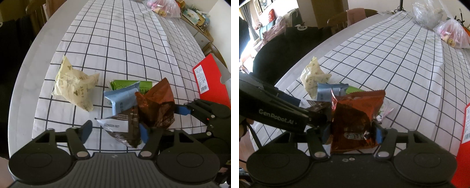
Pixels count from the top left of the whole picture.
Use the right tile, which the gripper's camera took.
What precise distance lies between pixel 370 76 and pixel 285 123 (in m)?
0.203

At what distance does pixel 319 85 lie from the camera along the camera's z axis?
18.2 cm

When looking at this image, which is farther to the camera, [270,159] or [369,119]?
[369,119]

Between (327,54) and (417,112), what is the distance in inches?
11.60

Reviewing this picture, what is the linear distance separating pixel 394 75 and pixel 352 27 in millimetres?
364

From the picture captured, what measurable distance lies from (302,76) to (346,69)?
110mm

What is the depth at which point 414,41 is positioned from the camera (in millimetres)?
328

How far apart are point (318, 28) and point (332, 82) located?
0.610 metres

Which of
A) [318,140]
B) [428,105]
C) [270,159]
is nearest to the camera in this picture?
[270,159]

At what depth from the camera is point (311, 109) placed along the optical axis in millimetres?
142

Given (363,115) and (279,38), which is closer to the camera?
(363,115)

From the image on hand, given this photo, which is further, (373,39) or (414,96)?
(373,39)

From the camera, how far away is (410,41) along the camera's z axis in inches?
12.81

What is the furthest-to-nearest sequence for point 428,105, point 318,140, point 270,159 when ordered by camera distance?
point 428,105 > point 318,140 > point 270,159

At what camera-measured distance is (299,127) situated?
0.289ft

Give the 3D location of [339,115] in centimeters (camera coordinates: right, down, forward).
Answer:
(-1.5, 1.9, 11.9)

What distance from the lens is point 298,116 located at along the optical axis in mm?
87

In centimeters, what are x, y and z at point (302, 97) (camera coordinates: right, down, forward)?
(-11.6, -0.2, 22.8)

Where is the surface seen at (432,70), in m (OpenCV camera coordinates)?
(0.224, -0.080, 0.235)

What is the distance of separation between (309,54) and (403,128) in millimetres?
358

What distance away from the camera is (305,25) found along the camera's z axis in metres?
1.461

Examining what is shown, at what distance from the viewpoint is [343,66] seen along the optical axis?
268 mm

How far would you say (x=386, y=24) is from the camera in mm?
438
